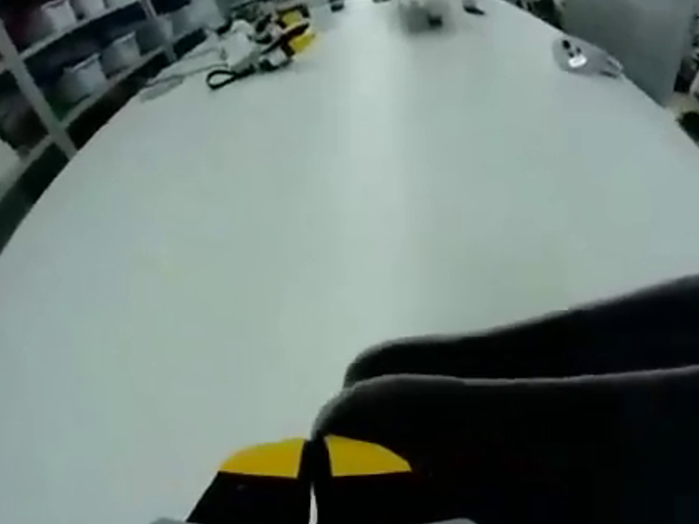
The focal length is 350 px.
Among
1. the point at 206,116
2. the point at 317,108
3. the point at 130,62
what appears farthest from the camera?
the point at 130,62

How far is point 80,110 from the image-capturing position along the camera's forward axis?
1.602 metres

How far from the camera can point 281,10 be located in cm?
86.2

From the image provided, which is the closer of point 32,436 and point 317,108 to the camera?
point 32,436

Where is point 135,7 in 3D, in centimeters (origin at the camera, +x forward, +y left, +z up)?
(244.9, 211.6, 276.2)

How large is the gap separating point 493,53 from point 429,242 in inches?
18.21

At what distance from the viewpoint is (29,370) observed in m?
0.239

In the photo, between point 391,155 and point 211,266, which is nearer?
point 211,266

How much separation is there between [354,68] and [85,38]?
128.13 inches

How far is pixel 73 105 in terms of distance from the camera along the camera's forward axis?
1.762 m

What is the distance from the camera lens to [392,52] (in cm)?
54.8

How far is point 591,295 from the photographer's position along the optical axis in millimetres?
196

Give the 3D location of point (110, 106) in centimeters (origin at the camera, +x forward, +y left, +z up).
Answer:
(227.0, 197.3, 137.3)

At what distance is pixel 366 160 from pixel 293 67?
15.38 inches

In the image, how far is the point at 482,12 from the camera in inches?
27.51

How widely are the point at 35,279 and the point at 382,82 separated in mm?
566

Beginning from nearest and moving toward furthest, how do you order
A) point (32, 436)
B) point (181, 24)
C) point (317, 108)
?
point (32, 436), point (317, 108), point (181, 24)

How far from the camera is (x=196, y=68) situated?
0.796m

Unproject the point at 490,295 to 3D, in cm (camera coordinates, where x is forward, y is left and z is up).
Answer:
(21.3, -9.1, -2.1)

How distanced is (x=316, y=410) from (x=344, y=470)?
0.111 metres

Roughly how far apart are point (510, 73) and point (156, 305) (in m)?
0.538

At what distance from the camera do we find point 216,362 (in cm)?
21.7
